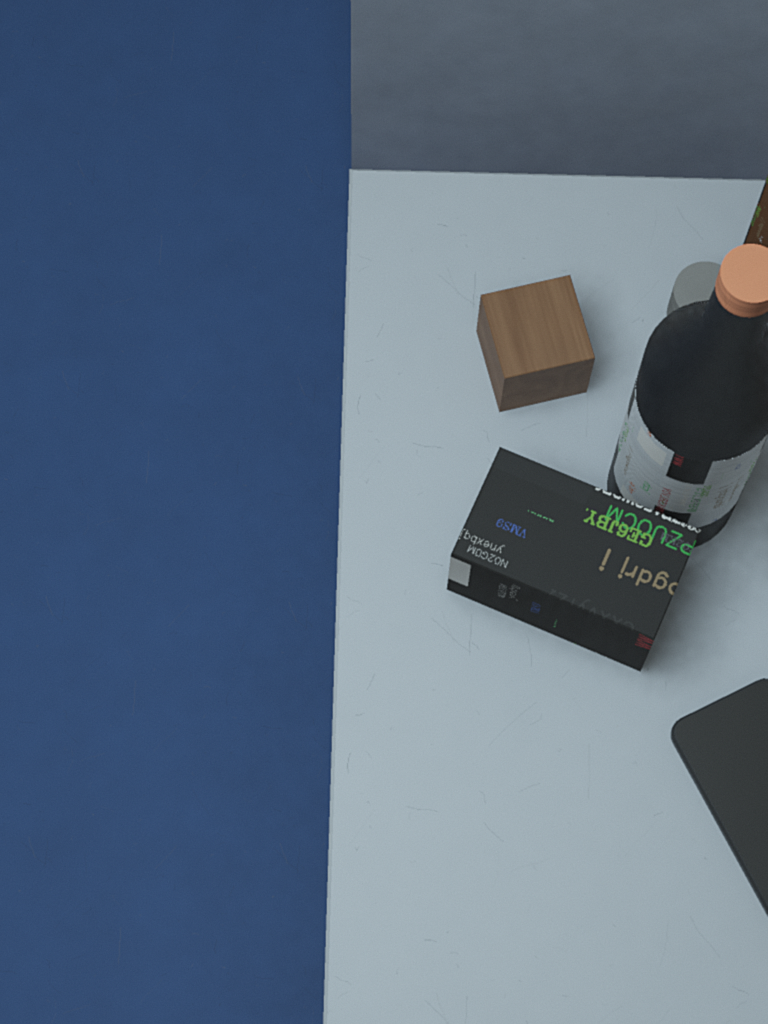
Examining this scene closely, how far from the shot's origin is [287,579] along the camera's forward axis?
2.18 meters

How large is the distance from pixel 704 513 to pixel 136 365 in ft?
3.38

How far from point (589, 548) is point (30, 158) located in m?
1.17

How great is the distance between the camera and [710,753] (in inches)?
52.27

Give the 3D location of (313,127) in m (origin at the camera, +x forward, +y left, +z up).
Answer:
(2.331, 0.069, 0.379)

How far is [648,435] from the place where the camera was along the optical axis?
48.92 inches

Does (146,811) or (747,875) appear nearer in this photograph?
(747,875)

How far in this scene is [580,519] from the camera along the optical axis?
1309mm

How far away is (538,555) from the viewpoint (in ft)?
4.27

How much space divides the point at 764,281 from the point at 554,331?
27.1 cm

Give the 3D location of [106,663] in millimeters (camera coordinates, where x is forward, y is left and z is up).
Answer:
(2151, 252, -138)

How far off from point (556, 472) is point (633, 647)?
0.11 meters

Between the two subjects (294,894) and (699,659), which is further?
(294,894)

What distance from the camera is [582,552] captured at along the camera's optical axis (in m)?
1.30

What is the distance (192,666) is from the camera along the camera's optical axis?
215.1 cm

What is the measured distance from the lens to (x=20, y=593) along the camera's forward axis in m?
2.17

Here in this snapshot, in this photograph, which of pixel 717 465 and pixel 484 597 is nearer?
pixel 717 465
